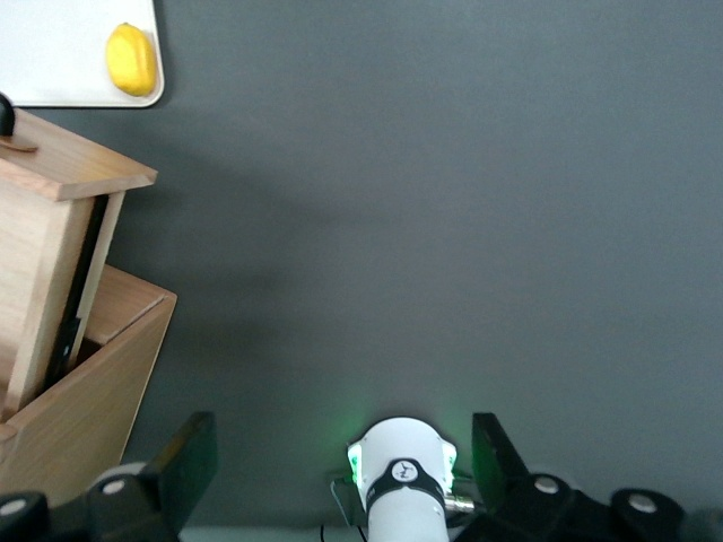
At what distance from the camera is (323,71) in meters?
0.568

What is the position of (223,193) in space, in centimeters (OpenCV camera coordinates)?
(-20.5, -11.2, 62.2)

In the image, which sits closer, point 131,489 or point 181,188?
point 131,489

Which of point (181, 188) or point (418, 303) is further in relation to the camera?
point (418, 303)

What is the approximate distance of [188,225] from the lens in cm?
63.8

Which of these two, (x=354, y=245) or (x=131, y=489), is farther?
(x=354, y=245)

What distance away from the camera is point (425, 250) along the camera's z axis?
2.136 ft

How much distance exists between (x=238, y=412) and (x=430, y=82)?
605 mm

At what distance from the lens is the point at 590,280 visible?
0.668 m

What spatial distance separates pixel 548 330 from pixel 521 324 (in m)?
0.046

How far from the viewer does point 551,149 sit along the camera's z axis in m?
0.603

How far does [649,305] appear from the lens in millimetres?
683

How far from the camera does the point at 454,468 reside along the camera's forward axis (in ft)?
2.595

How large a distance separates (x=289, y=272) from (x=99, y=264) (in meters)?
0.271

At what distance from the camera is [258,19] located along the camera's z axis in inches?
21.56

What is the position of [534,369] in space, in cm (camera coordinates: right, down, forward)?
(28.0, 16.3, 72.1)

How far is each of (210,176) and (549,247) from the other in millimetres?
506

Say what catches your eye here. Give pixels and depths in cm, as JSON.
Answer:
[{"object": "cabinet", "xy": [78, 383], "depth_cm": 45.4}]
